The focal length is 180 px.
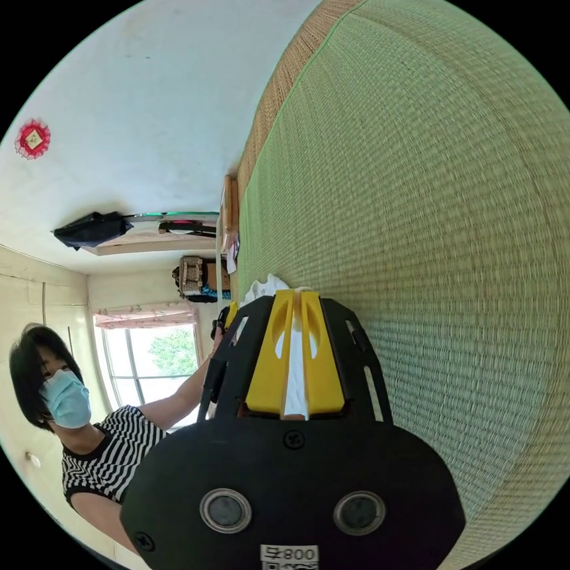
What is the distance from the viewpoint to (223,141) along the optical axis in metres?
0.714

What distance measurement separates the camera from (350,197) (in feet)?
0.593

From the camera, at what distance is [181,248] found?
7.110 feet

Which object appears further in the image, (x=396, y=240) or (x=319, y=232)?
(x=319, y=232)

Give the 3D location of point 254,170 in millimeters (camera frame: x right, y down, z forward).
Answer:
(-111, -399, 581)

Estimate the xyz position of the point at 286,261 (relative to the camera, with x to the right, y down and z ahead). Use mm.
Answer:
(3, -45, 354)

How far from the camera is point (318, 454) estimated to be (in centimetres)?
3.7

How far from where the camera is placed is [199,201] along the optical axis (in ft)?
4.019

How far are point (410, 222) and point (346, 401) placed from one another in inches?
5.17

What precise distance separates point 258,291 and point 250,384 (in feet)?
1.572

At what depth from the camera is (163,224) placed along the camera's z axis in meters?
1.335

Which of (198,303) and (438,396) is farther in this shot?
(198,303)

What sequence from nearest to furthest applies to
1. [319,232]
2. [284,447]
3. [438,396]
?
1. [284,447]
2. [438,396]
3. [319,232]

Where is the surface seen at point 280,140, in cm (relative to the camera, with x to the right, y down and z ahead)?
(-1.4, -33.7, 36.0)

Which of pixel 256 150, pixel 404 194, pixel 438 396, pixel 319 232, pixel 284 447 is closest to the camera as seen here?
pixel 284 447

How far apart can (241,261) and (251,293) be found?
31.7cm

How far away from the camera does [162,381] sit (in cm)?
289.0

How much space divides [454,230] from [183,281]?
273.4 centimetres

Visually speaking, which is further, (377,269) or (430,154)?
(377,269)

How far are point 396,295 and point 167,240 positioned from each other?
2542 millimetres

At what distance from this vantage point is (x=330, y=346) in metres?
0.078

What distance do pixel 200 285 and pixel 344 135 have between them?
2.598 m

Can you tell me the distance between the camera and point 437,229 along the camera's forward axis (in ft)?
0.319
